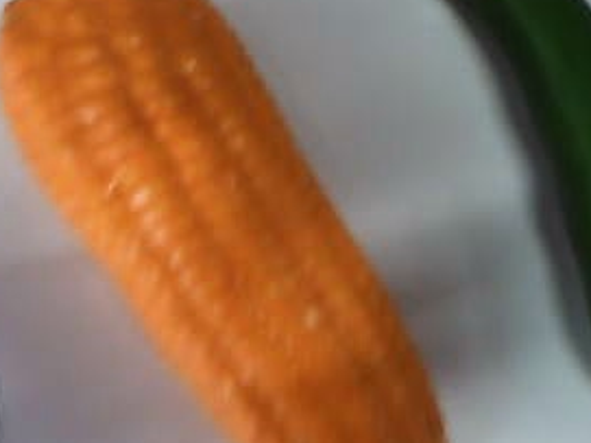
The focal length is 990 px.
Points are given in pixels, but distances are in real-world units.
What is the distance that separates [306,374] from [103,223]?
0.149 feet

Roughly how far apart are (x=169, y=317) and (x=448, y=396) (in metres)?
0.075

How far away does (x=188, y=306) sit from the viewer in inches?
7.06

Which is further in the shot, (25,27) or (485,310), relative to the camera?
(485,310)

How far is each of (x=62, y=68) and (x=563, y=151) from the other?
4.07 inches

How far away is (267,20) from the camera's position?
239 mm

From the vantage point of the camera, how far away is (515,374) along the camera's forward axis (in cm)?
22.5

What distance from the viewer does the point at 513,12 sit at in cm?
21.5

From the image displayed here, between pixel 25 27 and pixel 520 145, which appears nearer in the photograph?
pixel 25 27

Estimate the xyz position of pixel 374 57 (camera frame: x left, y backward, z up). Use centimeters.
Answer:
(-1.9, -23.8, 4.0)

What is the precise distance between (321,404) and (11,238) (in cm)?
8.9

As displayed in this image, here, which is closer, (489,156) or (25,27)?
(25,27)

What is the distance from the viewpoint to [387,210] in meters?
0.231

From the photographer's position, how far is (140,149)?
17.6 centimetres

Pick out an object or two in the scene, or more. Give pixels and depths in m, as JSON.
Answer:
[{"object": "corn", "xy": [214, 236], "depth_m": 0.176}]

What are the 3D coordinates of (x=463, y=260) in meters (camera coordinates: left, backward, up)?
(-0.039, -0.229, -0.009)

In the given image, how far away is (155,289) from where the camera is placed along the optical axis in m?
0.181

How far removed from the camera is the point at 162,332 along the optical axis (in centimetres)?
18.4
